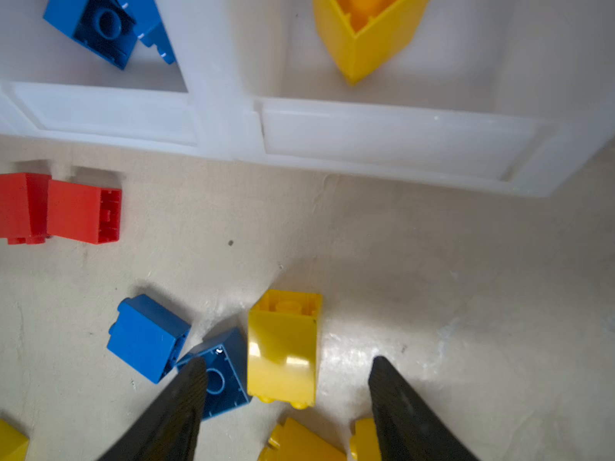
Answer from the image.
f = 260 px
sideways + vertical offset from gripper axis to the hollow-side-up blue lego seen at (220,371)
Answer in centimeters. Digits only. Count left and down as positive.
3.4, 3.7

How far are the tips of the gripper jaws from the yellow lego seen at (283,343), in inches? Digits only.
0.9

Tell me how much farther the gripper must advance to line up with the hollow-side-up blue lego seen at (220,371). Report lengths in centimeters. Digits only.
2.8

